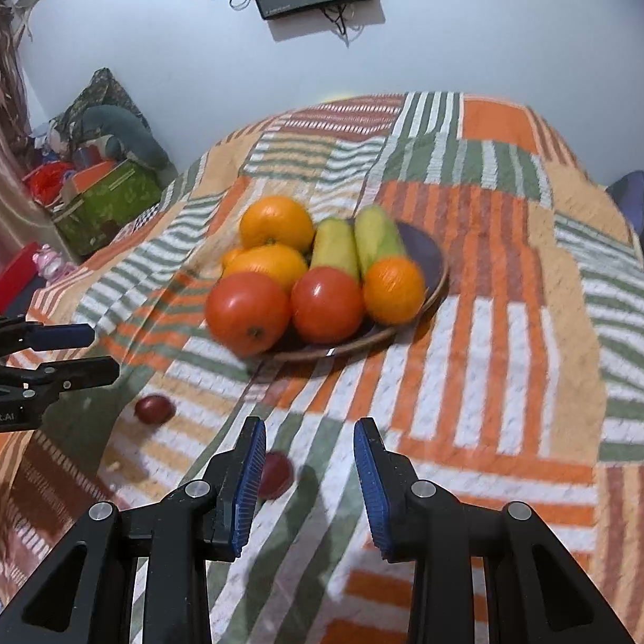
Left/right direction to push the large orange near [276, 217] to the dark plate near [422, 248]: right.
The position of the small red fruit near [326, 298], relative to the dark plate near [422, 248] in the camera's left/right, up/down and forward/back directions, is 8 centimeters to the left, 5 centimeters down and 5 centimeters back.
